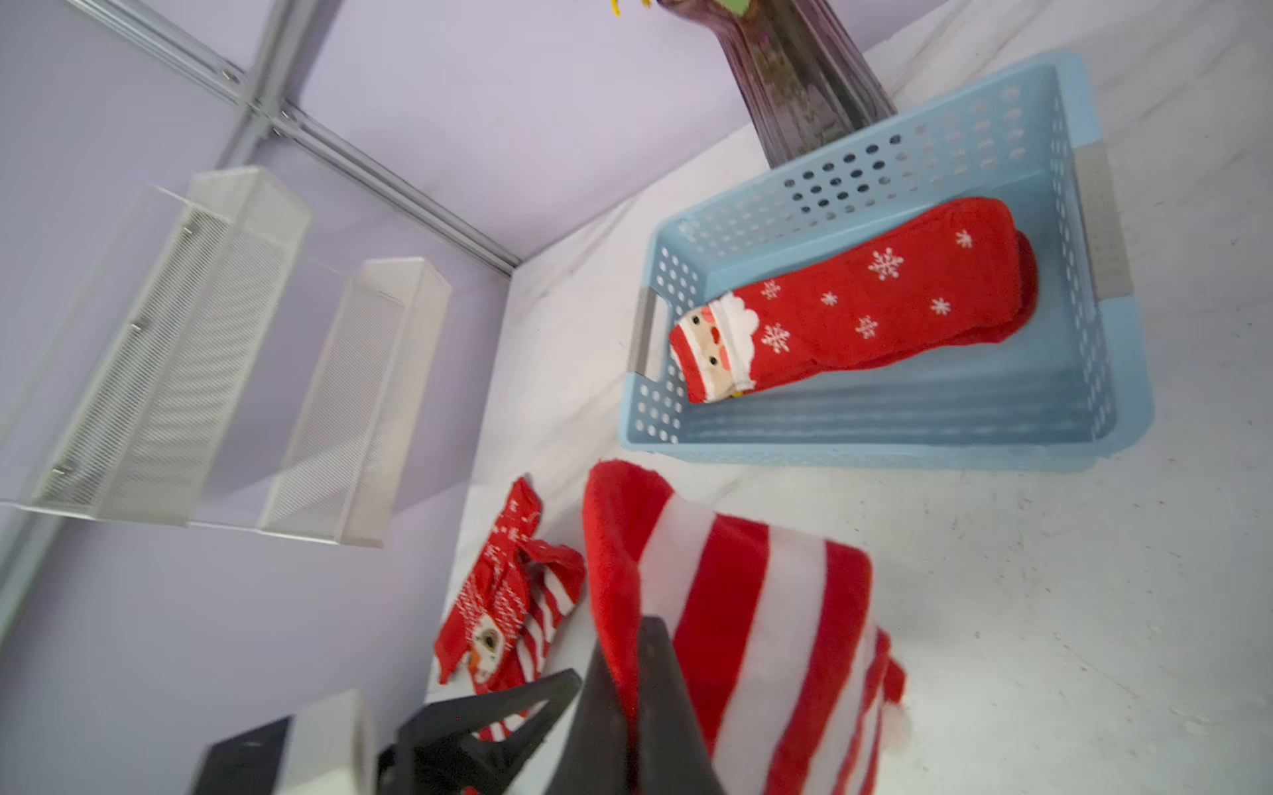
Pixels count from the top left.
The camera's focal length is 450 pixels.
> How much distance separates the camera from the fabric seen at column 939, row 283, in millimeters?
300 mm
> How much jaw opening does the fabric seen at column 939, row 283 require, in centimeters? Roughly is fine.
8 cm
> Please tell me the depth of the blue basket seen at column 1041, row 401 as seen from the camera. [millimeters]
263 mm
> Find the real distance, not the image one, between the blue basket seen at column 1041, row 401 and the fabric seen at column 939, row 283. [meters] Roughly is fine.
0.09 m
